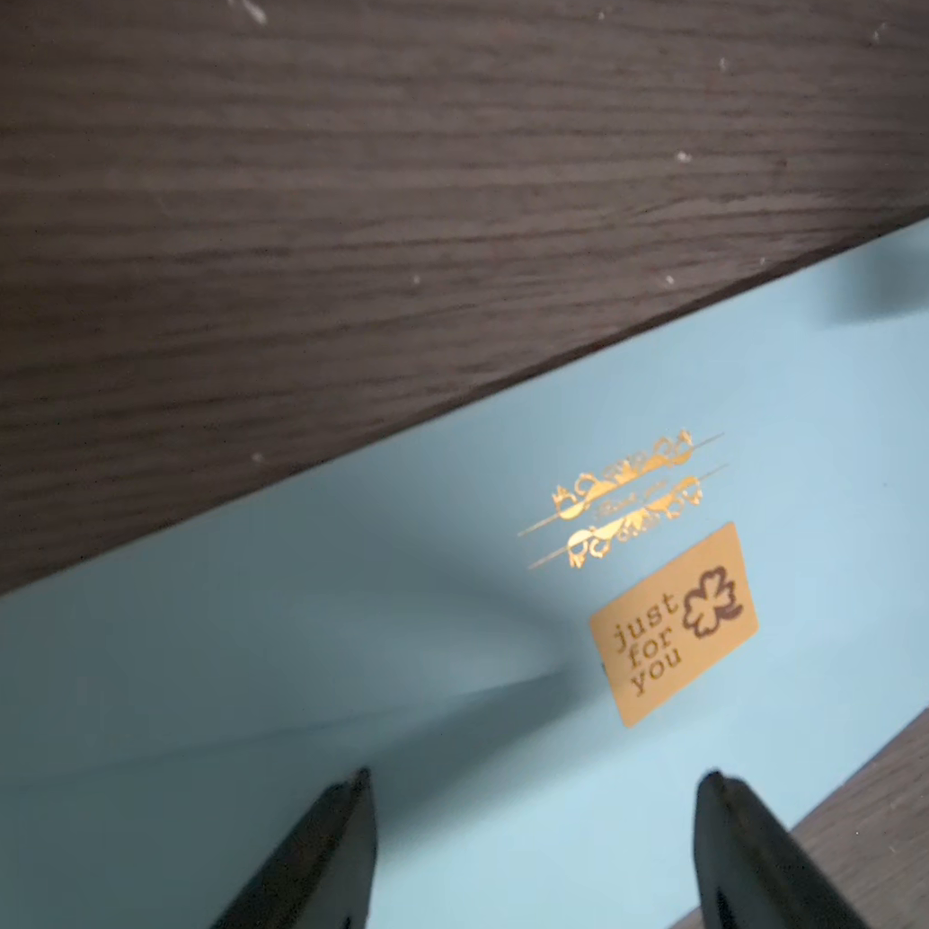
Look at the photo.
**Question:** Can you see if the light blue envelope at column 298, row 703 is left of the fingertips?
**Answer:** yep

